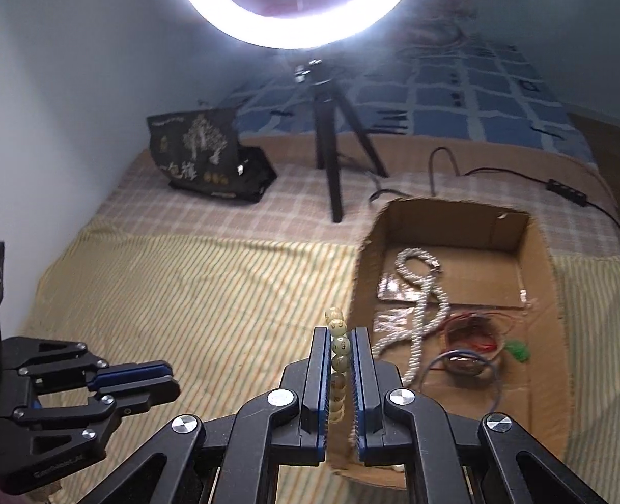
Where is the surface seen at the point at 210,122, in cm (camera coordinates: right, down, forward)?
(-14.4, -18.3, 40.6)

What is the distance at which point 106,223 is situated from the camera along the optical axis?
1.709 ft

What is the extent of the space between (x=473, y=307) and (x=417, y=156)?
278mm

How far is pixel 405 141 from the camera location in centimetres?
48.9

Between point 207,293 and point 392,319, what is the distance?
0.220 meters

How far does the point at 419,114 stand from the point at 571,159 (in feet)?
1.062

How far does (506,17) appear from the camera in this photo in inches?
35.33

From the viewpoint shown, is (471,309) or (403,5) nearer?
(471,309)

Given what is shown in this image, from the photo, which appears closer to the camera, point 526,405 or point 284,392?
point 284,392

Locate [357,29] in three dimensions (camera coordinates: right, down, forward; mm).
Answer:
(42, -227, 259)

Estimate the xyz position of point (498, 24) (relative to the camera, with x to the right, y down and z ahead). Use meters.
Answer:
(0.812, -1.043, 0.939)

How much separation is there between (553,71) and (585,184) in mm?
1229

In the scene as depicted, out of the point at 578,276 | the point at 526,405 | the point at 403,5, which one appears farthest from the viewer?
the point at 403,5

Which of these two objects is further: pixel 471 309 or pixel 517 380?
pixel 471 309

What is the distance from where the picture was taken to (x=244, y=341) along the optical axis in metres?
0.315

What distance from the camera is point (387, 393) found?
0.253 feet

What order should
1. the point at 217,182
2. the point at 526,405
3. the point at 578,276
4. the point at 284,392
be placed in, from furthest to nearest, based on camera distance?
the point at 217,182 → the point at 578,276 → the point at 526,405 → the point at 284,392

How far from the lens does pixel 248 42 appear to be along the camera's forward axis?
0.298 meters

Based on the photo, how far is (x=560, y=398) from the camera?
157mm

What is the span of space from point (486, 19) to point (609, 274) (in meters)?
1.354

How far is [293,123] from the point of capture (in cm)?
63.3

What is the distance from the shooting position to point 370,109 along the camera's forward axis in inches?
24.99

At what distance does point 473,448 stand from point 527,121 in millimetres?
706
